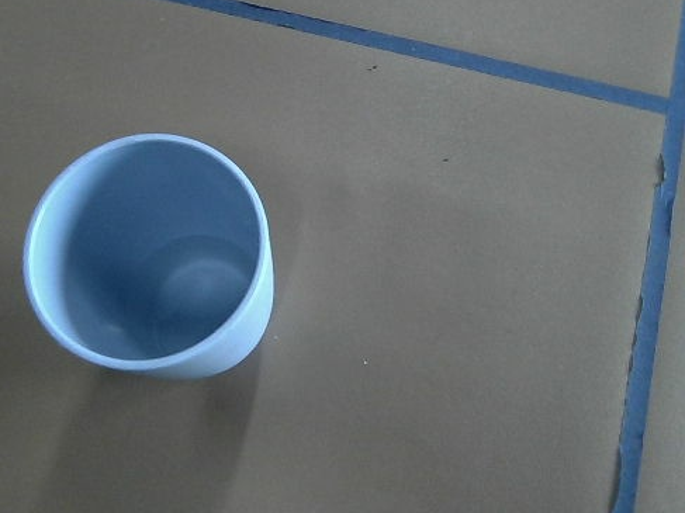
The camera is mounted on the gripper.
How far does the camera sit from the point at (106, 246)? 0.261 m
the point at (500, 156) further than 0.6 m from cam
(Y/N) N
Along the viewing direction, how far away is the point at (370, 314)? 0.308 m
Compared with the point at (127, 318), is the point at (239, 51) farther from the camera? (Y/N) Y
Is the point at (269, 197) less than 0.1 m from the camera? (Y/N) N
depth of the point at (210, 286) 0.301 m
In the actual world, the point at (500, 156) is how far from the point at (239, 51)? 0.150 m
